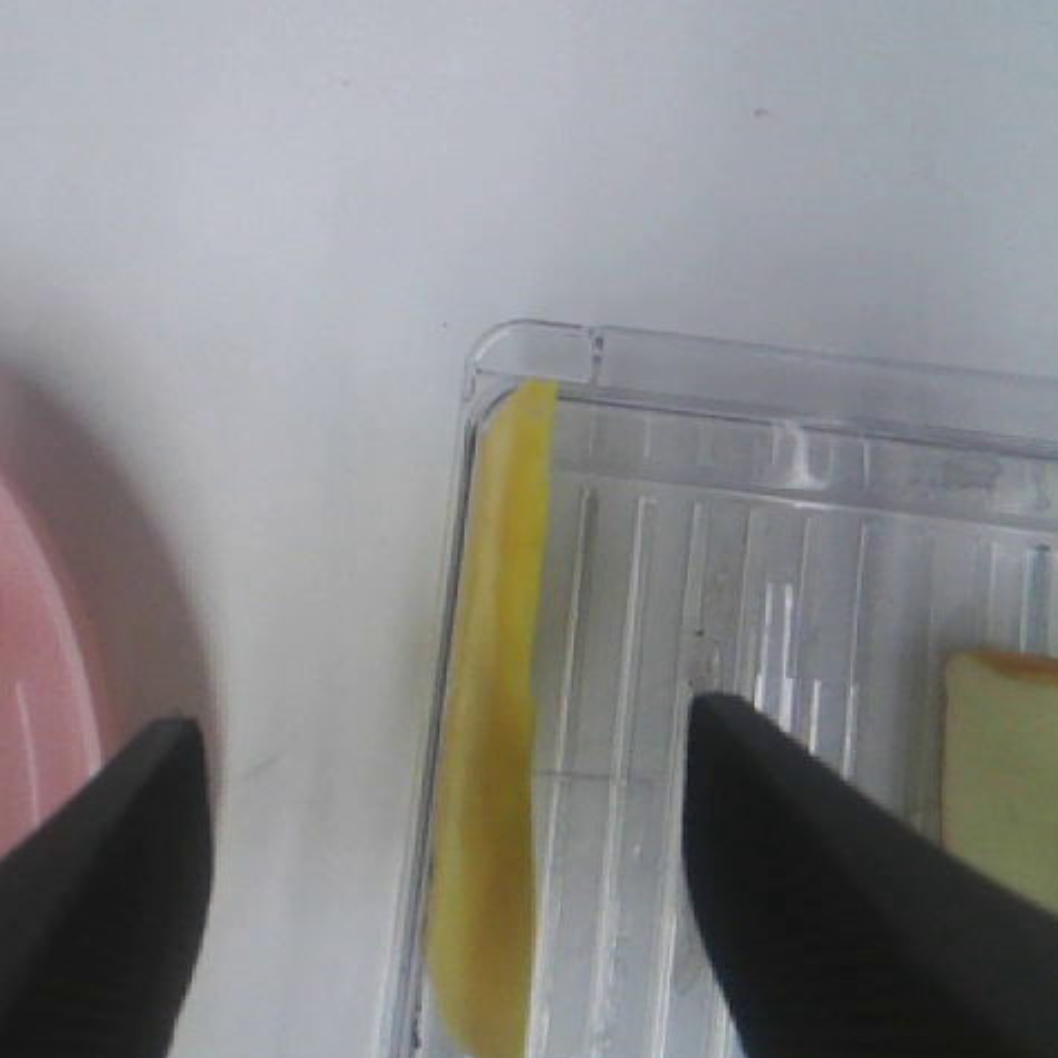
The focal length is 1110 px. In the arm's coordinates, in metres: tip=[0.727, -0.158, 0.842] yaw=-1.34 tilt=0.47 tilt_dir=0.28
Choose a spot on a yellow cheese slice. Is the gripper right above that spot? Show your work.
Yellow cheese slice: at (494, 737)
Where the gripper would land: (430, 749)
Error right in the picture ≈ 0.009 m
Error up in the picture ≈ 0.002 m
Picture right, in the arm's axes = (cos(yaw), sin(yaw)) = (cos(-1.34), sin(-1.34)) = (0.229, -0.973)
Picture up, in the arm's axes = (-sin(yaw), cos(yaw)) = (0.973, 0.229)
Move = error right × picture right + error up × picture up = 0.009 × (0.229, -0.973) + 0.002 × (0.973, 0.229) = (0.004, -0.008) m
New position = tip + move = (0.727, -0.158) + (0.004, -0.008) = (0.731, -0.166) m
Distance to move = √(0.004² + (-0.008)²) = 0.009 m
Lined up (within 0.02 m)? 0.009 < 0.02, so yes
